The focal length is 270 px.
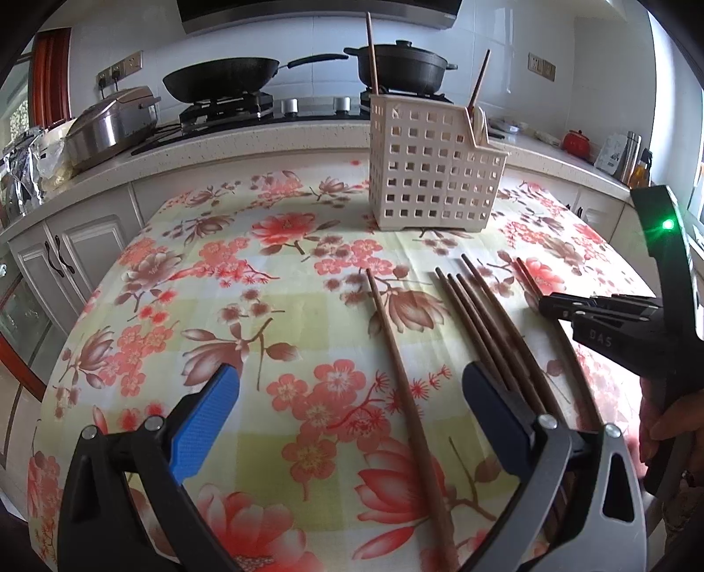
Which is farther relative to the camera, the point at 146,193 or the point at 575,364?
the point at 146,193

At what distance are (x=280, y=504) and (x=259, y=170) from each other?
1.458 feet

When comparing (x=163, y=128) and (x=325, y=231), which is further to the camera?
(x=163, y=128)

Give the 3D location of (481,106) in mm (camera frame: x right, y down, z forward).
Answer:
(530, -745, 821)

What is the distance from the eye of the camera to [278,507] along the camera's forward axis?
0.335 feet

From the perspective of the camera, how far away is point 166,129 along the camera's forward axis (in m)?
0.66

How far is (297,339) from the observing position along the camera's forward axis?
18.5 centimetres

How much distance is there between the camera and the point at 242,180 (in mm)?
404

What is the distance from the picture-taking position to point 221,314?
20.0 centimetres

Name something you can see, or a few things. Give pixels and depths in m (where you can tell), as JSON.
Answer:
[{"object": "lidded black pot", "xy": [398, 66], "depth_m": 0.459}, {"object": "cream perforated utensil basket", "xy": [434, 176], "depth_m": 0.256}, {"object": "rice cooker", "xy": [112, 126]}, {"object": "wok", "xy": [222, 82], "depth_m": 0.418}]

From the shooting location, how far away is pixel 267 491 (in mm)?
108

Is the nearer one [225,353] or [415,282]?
[225,353]

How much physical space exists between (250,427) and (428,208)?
267 mm

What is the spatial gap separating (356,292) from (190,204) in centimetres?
33.5

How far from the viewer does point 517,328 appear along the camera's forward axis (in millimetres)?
194

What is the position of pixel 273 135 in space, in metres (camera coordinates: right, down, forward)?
(-0.120, -0.238, 0.359)

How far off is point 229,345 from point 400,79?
64.7cm

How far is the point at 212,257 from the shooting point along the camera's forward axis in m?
0.26
